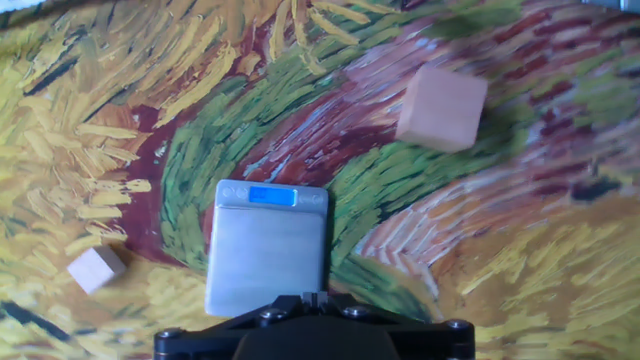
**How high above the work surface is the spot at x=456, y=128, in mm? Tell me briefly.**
The spot at x=456, y=128 is 59 millimetres above the work surface.

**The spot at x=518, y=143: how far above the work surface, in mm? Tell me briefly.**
Measured up from the work surface, the spot at x=518, y=143 is at 0 millimetres.

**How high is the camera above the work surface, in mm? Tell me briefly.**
The lens's height over the work surface is 437 millimetres.

